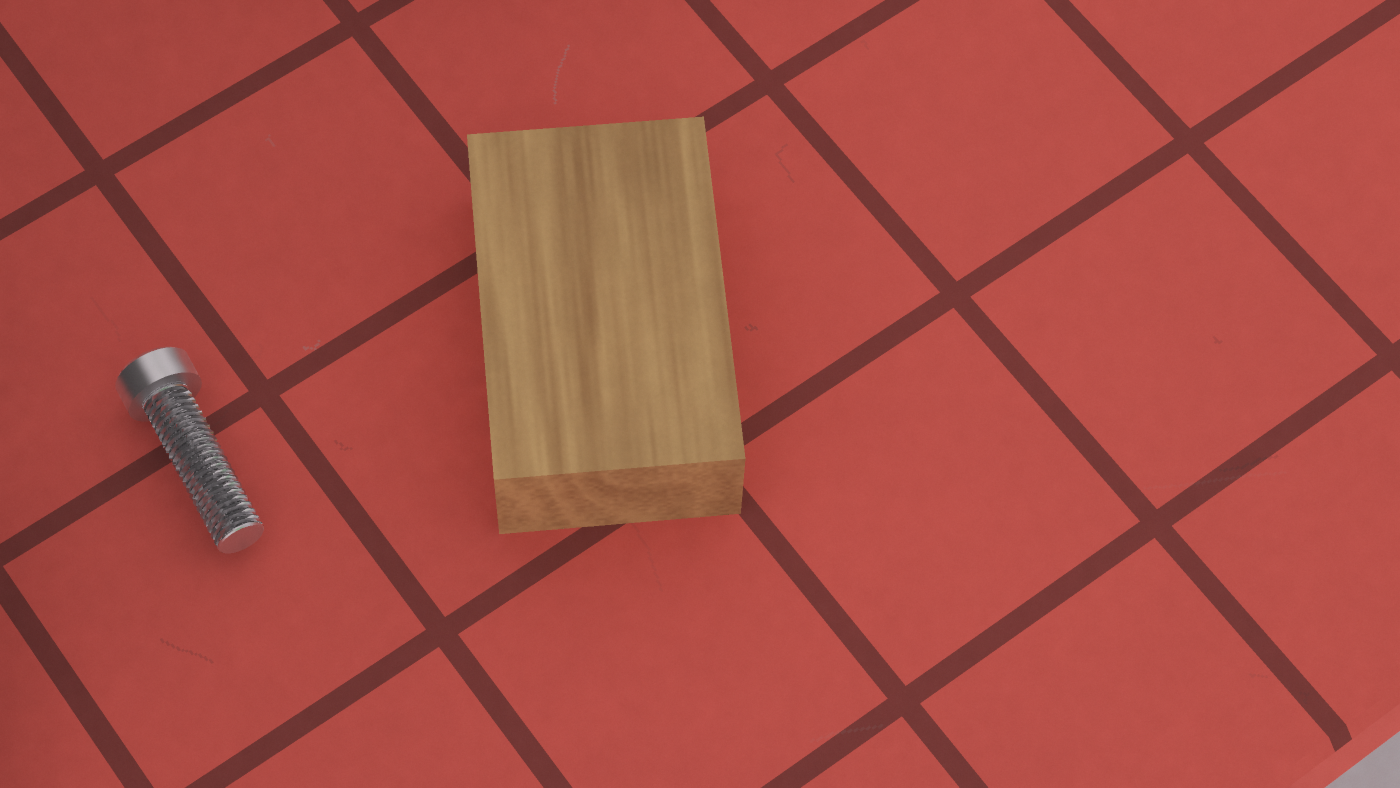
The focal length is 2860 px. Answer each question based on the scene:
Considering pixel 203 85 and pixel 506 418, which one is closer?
pixel 506 418

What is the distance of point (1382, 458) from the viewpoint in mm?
455

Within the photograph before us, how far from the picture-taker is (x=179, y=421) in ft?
1.450

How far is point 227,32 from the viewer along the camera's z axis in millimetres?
486

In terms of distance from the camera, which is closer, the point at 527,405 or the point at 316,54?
the point at 527,405

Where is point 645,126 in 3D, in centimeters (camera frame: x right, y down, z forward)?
(-0.9, -4.3, 45.6)

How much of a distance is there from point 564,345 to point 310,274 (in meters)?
0.052

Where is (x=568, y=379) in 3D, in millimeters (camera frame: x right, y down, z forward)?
(-20, -2, 435)

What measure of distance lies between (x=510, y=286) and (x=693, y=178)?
35 mm

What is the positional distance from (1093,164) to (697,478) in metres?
0.094

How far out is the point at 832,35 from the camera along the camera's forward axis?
488 millimetres

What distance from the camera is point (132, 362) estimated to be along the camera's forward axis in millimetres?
444

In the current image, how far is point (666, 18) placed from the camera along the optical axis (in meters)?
0.489

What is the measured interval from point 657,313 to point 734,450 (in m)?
0.026

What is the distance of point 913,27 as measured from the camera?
1.606 feet

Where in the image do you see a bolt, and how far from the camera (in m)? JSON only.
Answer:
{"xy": [189, 442], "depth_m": 0.440}

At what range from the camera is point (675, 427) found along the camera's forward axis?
0.432 metres

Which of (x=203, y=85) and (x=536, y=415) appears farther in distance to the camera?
(x=203, y=85)
